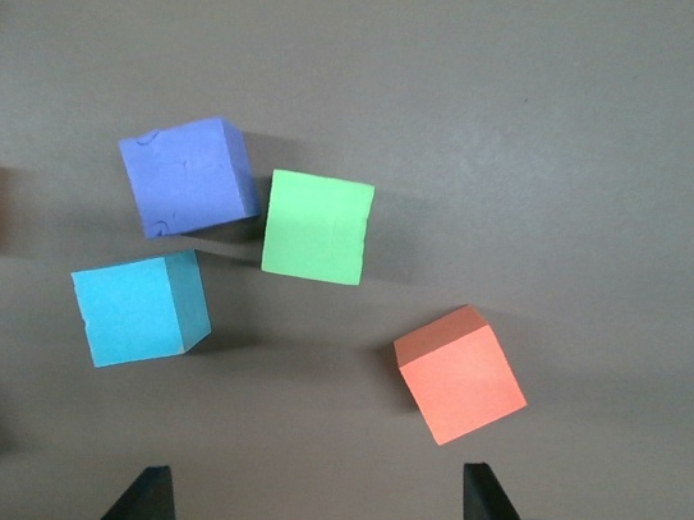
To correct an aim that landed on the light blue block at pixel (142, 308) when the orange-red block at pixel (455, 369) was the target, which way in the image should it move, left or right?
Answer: Right
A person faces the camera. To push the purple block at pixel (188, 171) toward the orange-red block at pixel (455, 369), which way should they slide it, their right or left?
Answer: Left
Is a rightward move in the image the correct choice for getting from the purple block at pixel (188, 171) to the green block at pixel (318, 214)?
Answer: Yes
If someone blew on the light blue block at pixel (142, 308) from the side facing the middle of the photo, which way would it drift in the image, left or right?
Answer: Left
